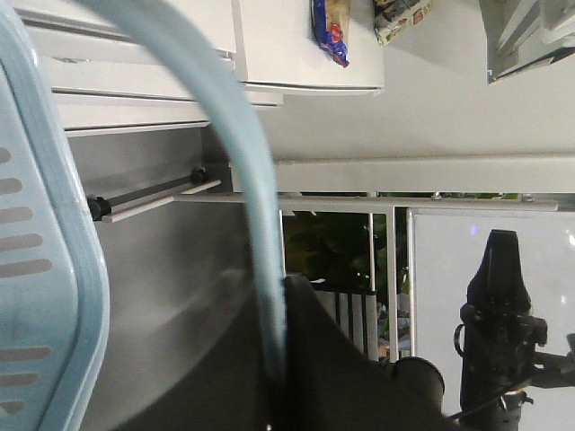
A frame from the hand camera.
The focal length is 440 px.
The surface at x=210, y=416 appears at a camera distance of 5.9 centimetres.
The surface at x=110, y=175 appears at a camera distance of 121.6 centimetres.
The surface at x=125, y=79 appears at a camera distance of 72.4 centimetres.
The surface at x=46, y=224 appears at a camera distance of 23.8 centimetres.
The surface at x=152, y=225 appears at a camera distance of 137.0 centimetres.
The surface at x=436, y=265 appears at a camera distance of 112.0 centimetres.
